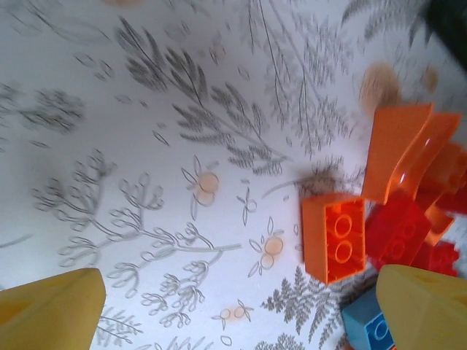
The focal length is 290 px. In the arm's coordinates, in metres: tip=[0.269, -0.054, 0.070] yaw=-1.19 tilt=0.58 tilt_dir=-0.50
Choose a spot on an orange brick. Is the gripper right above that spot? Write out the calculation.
Orange brick: pixel (336, 237)
Where the gripper would land: (188, 232)
Offset right in the picture ≈ 0.084 m
Offset up in the picture ≈ -0.010 m
Picture right, in the arm's axes = (cos(yaw), sin(yaw)) = (cos(-1.19), sin(-1.19)) = (0.372, -0.928)
Picture up, in the arm's axes = (-sin(yaw), cos(yaw)) = (0.928, 0.372)
Move = offset right × picture right + offset up × picture up = 0.084 × (0.372, -0.928) + (-0.010) × (0.928, 0.372) = (0.022, -0.082) m
Target = tip + move = (0.269, -0.054) + (0.022, -0.082) = (0.291, -0.136) m
Distance to move = √(0.022² + (-0.082)²) = 0.085 m
Lined up (within 0.02 m)? 0.085 ≥ 0.02, so no
